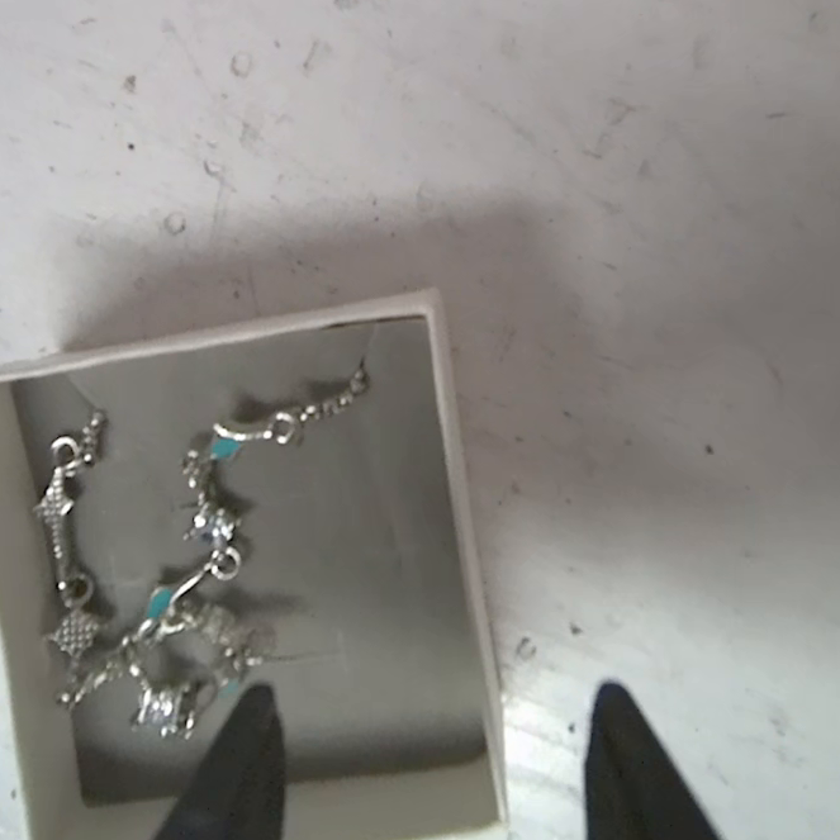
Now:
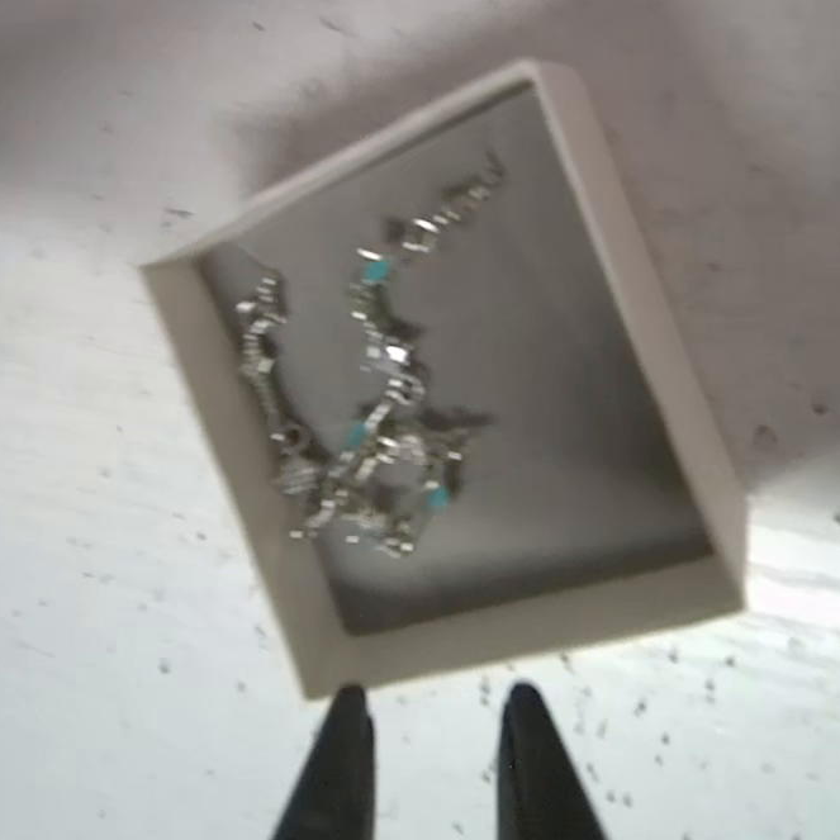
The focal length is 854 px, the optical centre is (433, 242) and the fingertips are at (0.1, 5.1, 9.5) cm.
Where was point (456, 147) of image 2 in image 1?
[330, 347]
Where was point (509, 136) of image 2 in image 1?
[385, 352]
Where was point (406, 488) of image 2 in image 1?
[196, 662]
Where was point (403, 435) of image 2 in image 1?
[205, 608]
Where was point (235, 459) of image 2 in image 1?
[13, 606]
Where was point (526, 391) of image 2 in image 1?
[337, 583]
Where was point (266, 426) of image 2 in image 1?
[53, 573]
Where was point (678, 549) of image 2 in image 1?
[448, 752]
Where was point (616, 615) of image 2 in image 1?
[375, 810]
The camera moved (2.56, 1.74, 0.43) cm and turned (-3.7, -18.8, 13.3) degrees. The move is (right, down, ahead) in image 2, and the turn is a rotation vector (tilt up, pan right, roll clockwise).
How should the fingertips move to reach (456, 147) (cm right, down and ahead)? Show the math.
Match in image 1: (330, 347)
Lens distortion: small
Without the rotation = (330, 347) rotated by (3.7, 18.8, -13.3) degrees = (632, 281)
Parallax in x = 632 - 456 = 176 px
Pixels from centre = 632 - 433 = 199 px
Depth = (focal length · move right - pixels from centre · move ahead) / parallax = (854 · 2.56 - 199 · 0.43) / 176 = (2186.24 - 85.57) / 176 = 2100.67 / 176 = 11.9 cm
Right of the camera = (x - centre x) · depth / focal length = (456 - 433) · 11.9 / 854 = 0.3 cm
Down from the camera = (y - centre y) · depth / focal length = (147 - 242) · 11.9 / 854 = -1.3 cm
Offset = (right, down, depth) - fingertips = (0.3, -1.3, 11.9) - (0.1, 5.1, 9.5) = (0.2, -6.4, 2.4) cm
Between the fingers? no
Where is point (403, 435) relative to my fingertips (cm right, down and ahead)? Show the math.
Match in image 1: (205, 608)
Lens distortion: small
Without the rotation = (205, 608) rotated by (3.7, 18.8, -13.3) degrees = (570, 548)
Parallax in x = 570 - 403 = 167 px
Pixels from centre = 570 - 433 = 137 px
Depth = (focal length · move right - pixels from centre · move ahead) / parallax = (854 · 2.56 - 137 · 0.43) / 167 = (2186.24 - 58.91) / 167 = 2127.33 / 167 = 12.7 cm
Right of the camera ≈ -0.5 cm
Down from the camera ≈ 2.7 cm
Offset = (right, down, depth) - fingertips = (-0.5, 2.7, 12.7) - (0.1, 5.1, 9.5) = (-0.6, -2.4, 3.2) cm
Between the fingers? no
